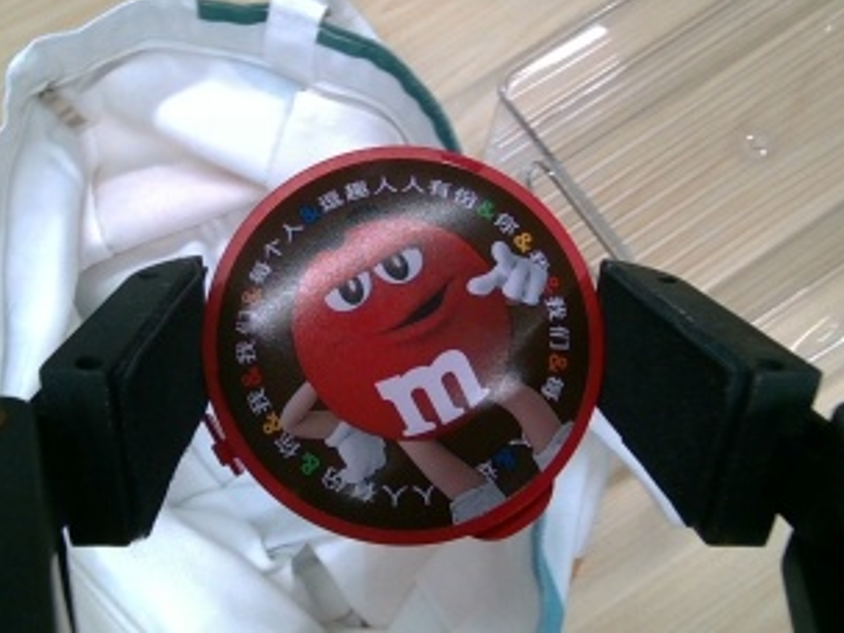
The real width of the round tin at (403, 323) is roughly 6.4 cm.
